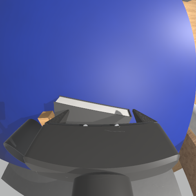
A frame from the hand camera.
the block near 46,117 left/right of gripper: left
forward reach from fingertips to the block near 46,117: 1cm
